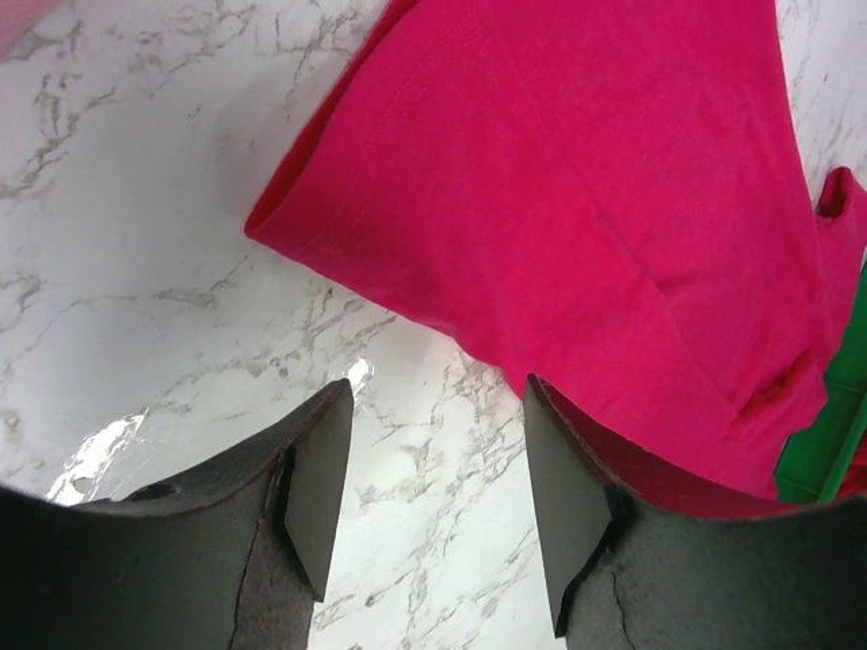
Measured at the fingertips, my distance to the crimson cloth @ x=561, y=182 is 12.8 centimeters.
